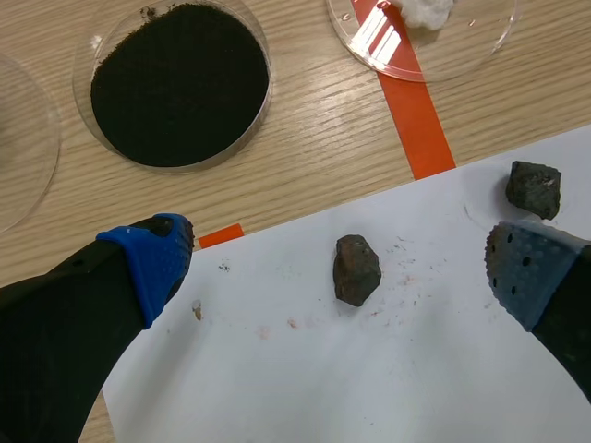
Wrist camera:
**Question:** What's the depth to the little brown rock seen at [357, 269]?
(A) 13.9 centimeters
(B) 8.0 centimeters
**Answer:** (A)

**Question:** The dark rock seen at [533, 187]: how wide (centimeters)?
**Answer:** 2.1 centimeters

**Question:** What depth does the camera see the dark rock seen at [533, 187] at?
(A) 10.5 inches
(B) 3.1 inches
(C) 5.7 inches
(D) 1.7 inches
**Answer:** (C)

